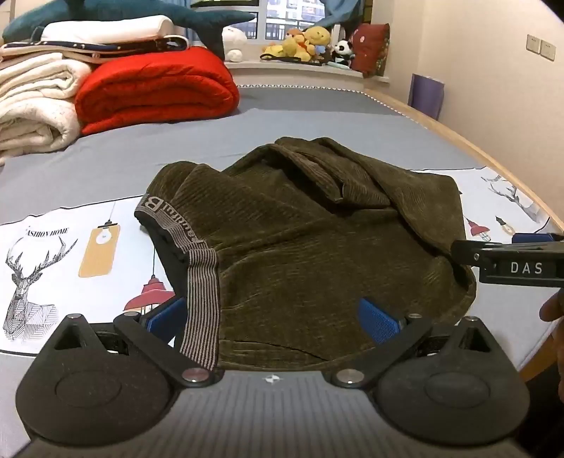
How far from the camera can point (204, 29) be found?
2.447 ft

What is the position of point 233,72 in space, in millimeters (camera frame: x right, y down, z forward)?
(-218, -878, 1194)

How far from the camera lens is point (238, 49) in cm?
115.9

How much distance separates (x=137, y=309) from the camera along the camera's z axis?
284 millimetres

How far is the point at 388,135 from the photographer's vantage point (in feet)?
2.69

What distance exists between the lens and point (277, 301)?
0.986 ft

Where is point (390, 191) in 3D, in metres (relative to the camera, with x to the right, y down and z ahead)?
(0.210, -0.084, 0.438)

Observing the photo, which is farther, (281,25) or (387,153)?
(281,25)

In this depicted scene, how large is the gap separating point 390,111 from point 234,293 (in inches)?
49.13

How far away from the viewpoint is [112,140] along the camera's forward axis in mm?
674

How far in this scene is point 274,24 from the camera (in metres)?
1.67

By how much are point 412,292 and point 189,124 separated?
79.0 centimetres

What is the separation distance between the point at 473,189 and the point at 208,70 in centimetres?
88.7

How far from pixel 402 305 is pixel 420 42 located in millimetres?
1759

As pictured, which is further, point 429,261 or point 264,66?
point 264,66

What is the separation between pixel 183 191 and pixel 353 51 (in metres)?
1.59

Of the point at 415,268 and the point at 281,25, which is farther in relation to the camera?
the point at 281,25

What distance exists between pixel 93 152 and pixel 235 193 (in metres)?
0.56

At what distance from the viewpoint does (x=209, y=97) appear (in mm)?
760

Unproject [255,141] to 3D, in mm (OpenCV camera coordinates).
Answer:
(-51, -257, 674)

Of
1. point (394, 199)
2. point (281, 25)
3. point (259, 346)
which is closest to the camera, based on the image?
point (259, 346)

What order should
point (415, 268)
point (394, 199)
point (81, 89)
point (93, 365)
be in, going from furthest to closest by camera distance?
1. point (81, 89)
2. point (394, 199)
3. point (415, 268)
4. point (93, 365)

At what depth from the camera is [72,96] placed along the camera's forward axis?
2.041 ft
